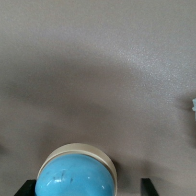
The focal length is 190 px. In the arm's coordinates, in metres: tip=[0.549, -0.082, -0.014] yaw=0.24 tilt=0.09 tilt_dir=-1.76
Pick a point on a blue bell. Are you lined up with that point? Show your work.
Blue bell: at (75, 193)
Going straight down, the gripper lands at: (88, 183)
Gap right in the picture ≈ -0.004 m
Gap up in the picture ≈ 0.020 m, after correcting for the viewing angle (in raw pixels, the point is below the landing spot)
Picture right, in the arm's axes = (cos(yaw), sin(yaw)) = (cos(0.24), sin(0.24)) = (0.971, 0.238)
Picture up, in the arm's axes = (-sin(yaw), cos(yaw)) = (-0.238, 0.971)
Move = gap right × picture right + gap up × picture up = -0.004 × (0.971, 0.238) + 0.020 × (-0.238, 0.971) = (-0.009, 0.018) m
Goal = tip + move = (0.549, -0.082) + (-0.009, 0.018) = (0.540, -0.064) m
Length of the move = √((-0.009)² + 0.018²) = 0.02012 m
Lined up (within 0.02 m)? 0.02012 ≥ 0.02, so no
